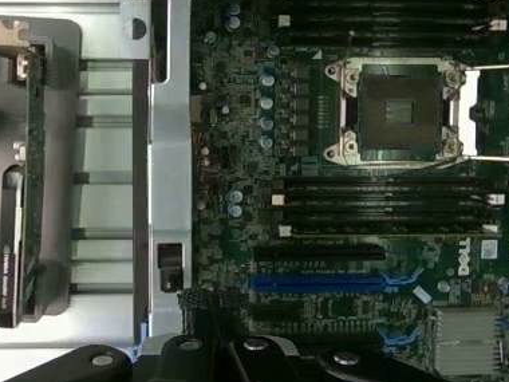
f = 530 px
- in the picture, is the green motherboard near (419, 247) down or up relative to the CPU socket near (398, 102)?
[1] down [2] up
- [1] down
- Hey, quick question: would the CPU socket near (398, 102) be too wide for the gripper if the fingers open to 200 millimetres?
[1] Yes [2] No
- [2] No
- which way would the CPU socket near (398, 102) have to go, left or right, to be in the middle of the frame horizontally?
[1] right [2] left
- [2] left
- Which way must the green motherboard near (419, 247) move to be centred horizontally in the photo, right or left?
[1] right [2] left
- [2] left
